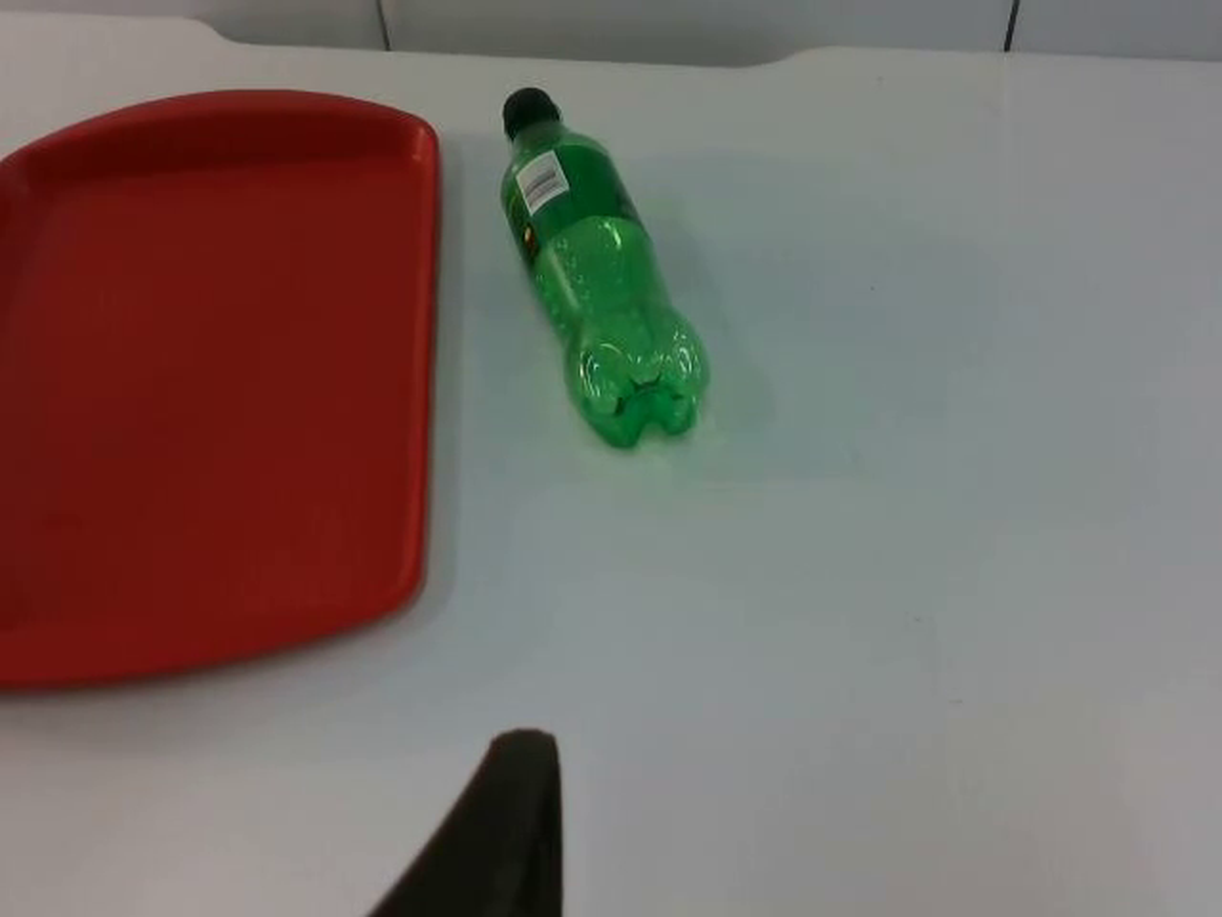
If I'm looking through this camera, how far away is the bottle?
(A) 107.0 centimeters (B) 48.7 centimeters (C) 22.2 centimeters (D) 10.1 centimeters
(B)

Can I get the width of the bottle?
(A) 1.9 centimeters (B) 5.7 centimeters (C) 9.8 centimeters (D) 3.3 centimeters
(B)

